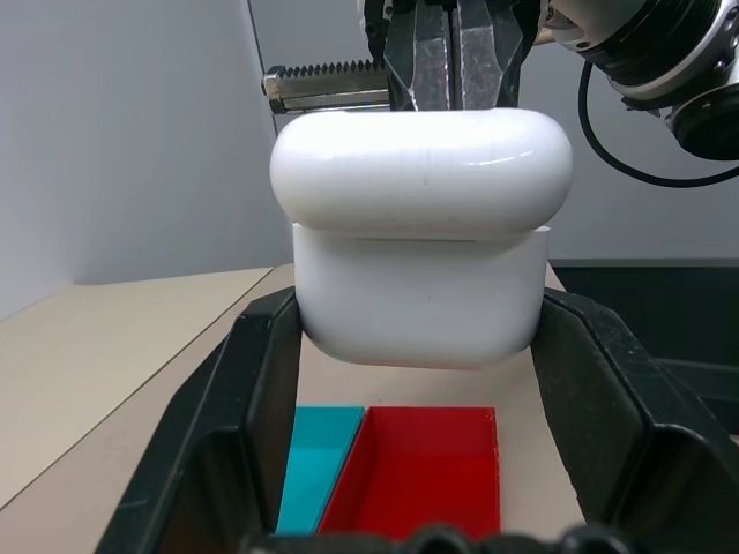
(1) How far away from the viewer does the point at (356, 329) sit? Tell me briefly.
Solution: The camera depth at the point at (356, 329) is 85 millimeters.
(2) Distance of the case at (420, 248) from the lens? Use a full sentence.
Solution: The distance from the camera to the case at (420, 248) comes out to 80 millimeters.
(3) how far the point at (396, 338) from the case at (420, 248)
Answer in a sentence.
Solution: The distance from the point at (396, 338) to the case at (420, 248) is 18 millimeters.
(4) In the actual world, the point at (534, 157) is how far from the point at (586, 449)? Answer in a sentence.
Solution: The point at (534, 157) and the point at (586, 449) sit about 45 millimeters from each other.
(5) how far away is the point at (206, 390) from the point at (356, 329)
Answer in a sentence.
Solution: Measured in 3D, the distance from the point at (356, 329) to the point at (206, 390) is 30 millimeters.
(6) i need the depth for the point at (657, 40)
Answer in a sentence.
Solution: The estimated depth of the point at (657, 40) from the camera is 219 millimeters.
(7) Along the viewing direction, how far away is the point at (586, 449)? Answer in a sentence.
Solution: The distance between the lens and the point at (586, 449) is 70 millimeters.
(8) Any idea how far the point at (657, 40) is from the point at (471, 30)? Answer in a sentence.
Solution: The actual distance between the point at (657, 40) and the point at (471, 30) is close to 194 millimeters.
